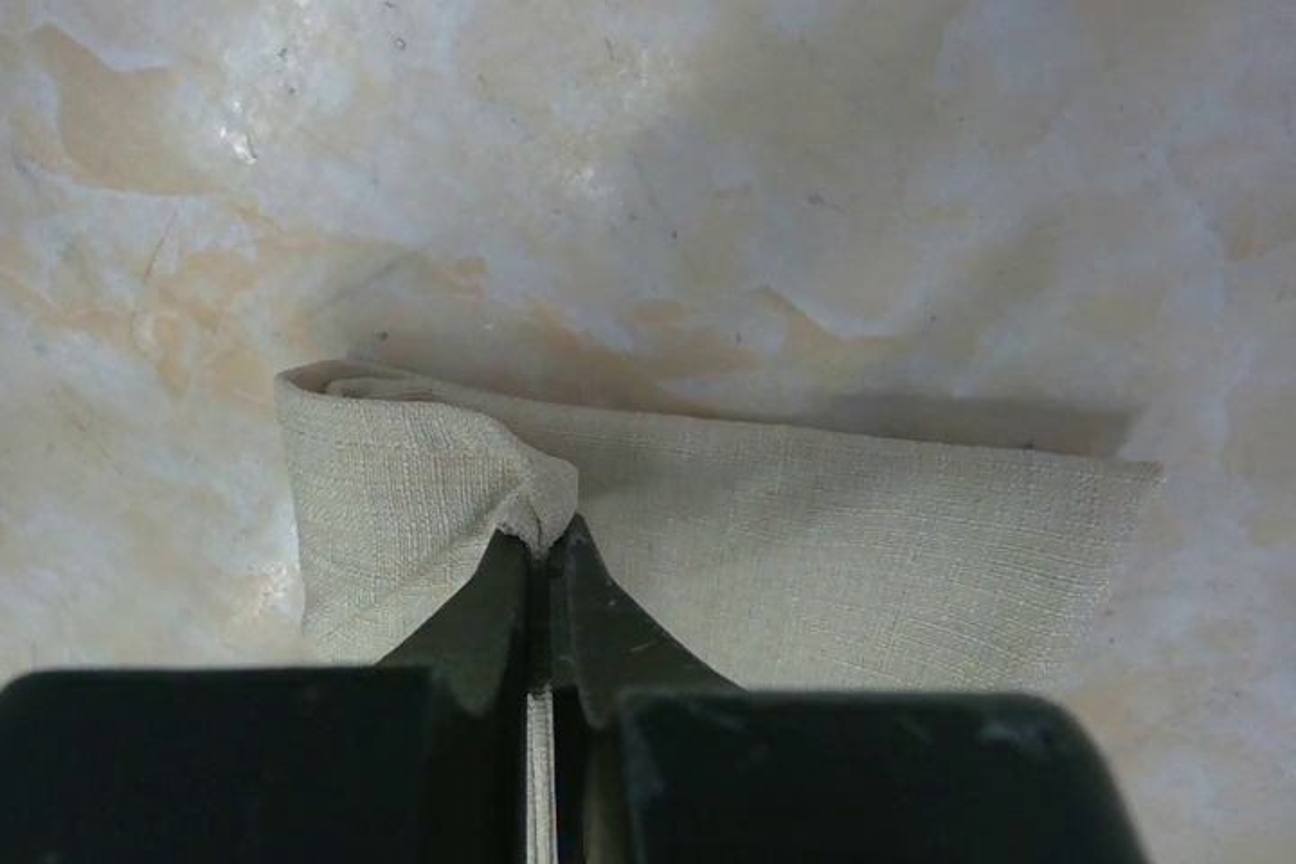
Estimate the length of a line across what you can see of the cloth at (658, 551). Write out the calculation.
Physical size ≈ 16.0 cm
Edge pixels: (296, 505), (1096, 608)
Size in the image = √((1096 − 296)² + (608 − 505)²) = 807 px
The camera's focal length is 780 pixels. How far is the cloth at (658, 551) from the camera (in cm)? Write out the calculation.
Depth = focal length × physical size ÷ size in the image = 780 × 16.0 ÷ 807 = 15.5 cm
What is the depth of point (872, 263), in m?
0.137
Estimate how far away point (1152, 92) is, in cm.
11.7
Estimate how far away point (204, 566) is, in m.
0.213
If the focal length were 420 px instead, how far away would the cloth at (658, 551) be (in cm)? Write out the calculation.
Depth = focal length × physical size ÷ size in the image = 420 × 16.0 ÷ 807 = 8.3 cm
